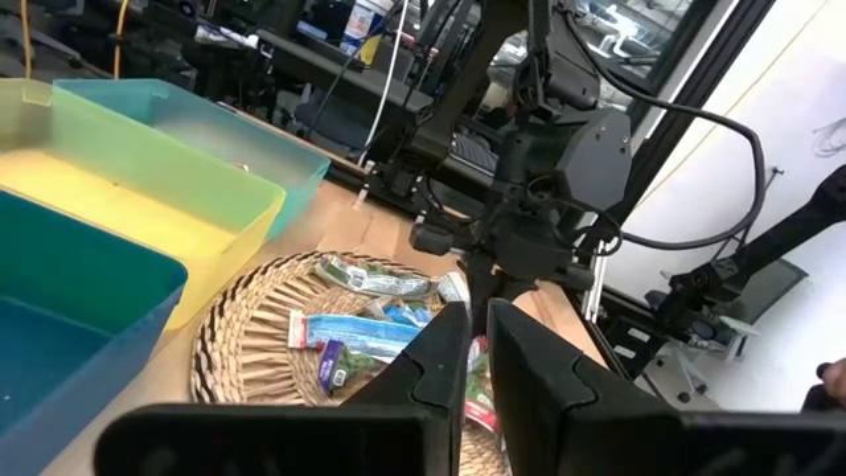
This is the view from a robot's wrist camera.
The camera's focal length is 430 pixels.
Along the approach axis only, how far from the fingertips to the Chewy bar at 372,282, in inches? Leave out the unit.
12.0

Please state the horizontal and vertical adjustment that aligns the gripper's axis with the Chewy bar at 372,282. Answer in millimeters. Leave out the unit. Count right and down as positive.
(-68, 134)

